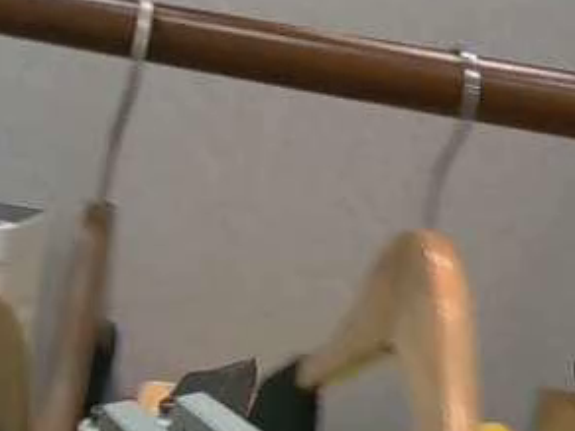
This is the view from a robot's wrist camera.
[INFO] d(the surface at <383, 89>, the surface at <379, 420>): 1.80 m
[INFO] lens-to-surface at <6, 138> distance: 1.97 m
[INFO] farther from lens, the surface at <383, 89> or the surface at <262, 95>: the surface at <262, 95>
[INFO] range to the surface at <512, 294>: 2.00 m
